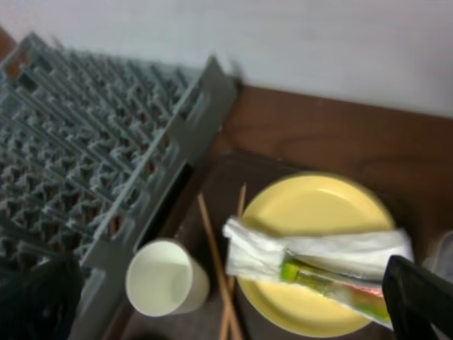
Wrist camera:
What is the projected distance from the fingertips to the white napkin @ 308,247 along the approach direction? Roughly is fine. 21 cm.
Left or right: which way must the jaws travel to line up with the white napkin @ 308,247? Right.
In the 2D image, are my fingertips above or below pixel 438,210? Below.
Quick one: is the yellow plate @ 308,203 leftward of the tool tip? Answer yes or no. No.
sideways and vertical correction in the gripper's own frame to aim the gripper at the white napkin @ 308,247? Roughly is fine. Right 9 cm and down 15 cm.
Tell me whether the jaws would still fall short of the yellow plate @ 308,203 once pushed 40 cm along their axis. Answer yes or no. No.
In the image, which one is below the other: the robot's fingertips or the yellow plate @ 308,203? The robot's fingertips.
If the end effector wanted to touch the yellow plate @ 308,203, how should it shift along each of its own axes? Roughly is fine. Right 10 cm, down 13 cm and forward 27 cm.
